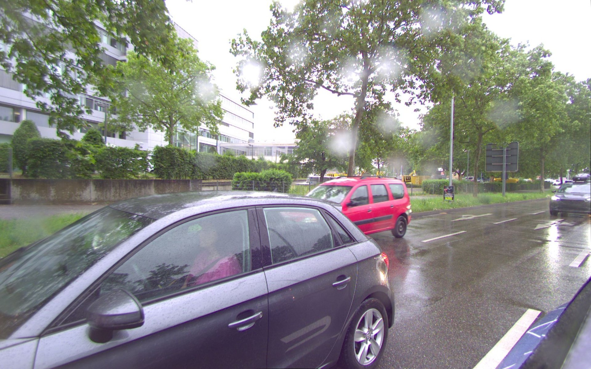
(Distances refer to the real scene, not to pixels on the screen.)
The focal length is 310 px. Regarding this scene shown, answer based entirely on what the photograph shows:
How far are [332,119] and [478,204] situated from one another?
69.5 ft

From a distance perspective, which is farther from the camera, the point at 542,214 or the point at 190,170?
the point at 190,170

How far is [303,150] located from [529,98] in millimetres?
19716

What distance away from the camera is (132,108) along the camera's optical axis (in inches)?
1164

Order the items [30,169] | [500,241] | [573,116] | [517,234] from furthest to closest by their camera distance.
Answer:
[573,116], [30,169], [517,234], [500,241]

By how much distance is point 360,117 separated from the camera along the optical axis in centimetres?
1688

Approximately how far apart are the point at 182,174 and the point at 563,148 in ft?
168

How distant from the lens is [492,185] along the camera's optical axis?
4860 centimetres

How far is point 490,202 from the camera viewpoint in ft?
67.5

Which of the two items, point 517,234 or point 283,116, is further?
point 283,116

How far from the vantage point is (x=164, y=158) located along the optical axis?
17.5 metres

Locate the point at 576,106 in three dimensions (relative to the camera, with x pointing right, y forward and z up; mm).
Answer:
(32479, 34897, 8226)

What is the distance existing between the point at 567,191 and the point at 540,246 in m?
10.9

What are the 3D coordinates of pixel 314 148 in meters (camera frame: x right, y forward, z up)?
(2.47, 32.88, 3.33)

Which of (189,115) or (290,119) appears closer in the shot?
(290,119)

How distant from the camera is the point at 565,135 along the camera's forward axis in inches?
1375

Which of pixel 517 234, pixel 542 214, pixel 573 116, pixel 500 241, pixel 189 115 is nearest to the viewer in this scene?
pixel 500 241

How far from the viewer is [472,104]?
21.9m

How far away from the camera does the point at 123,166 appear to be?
16031 millimetres

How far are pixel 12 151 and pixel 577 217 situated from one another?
25767 mm

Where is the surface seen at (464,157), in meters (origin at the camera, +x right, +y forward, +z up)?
(25.50, 45.12, 3.38)

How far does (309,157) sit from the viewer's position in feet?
125

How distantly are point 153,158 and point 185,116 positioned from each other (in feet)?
35.6
